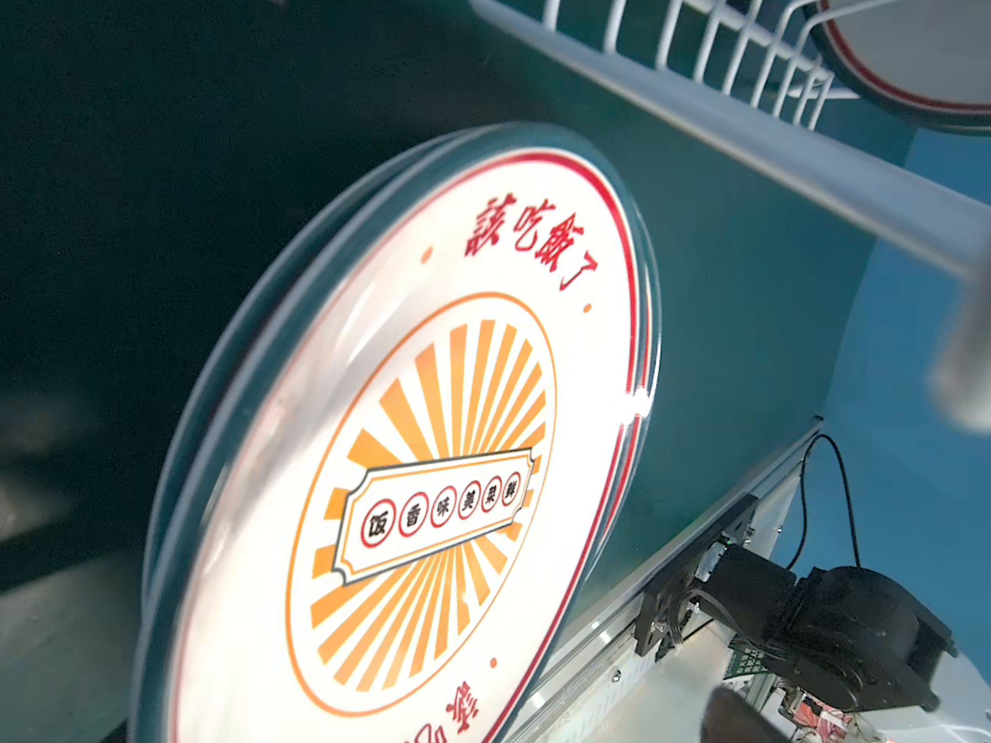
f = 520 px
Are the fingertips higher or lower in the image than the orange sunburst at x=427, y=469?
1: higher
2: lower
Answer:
2
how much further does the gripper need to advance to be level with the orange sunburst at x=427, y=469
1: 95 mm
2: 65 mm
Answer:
2
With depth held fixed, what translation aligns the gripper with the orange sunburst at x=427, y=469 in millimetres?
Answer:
Left by 1 mm / up by 8 mm.
